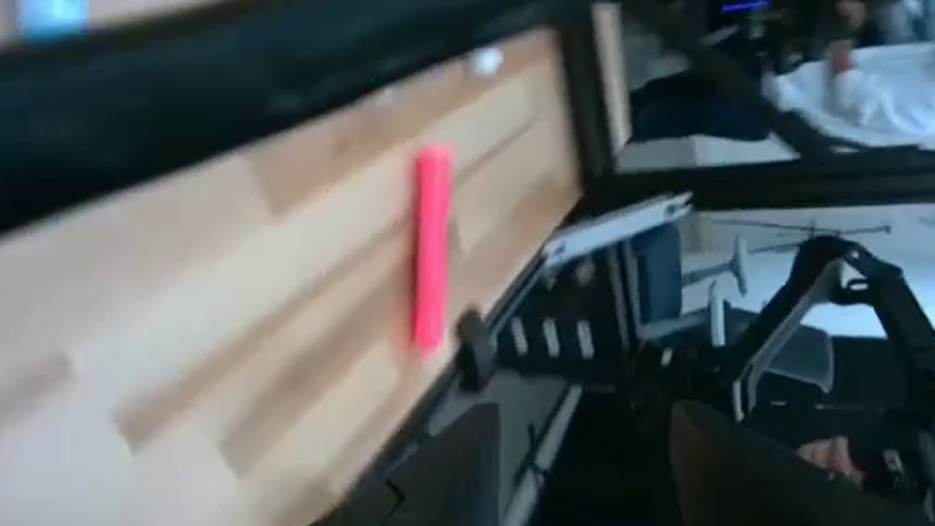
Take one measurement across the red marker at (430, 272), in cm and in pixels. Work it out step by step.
Actual size ≈ 12.3 cm
Edges: (429, 351), (434, 147)
Apparent size = sqrt((434 - 429)^2 + (351 - 147)^2) = 204 px
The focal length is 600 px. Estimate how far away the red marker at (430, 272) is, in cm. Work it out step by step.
Depth = focal length * actual size / apparent size = 600 * 12.3 / 204 = 36.2 cm
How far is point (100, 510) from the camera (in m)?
0.205
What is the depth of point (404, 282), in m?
0.356
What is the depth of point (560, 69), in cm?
55.1
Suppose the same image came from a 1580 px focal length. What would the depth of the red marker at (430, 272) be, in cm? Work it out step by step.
Depth = focal length * actual size / apparent size = 1580 * 12.3 / 204 = 95.3 cm
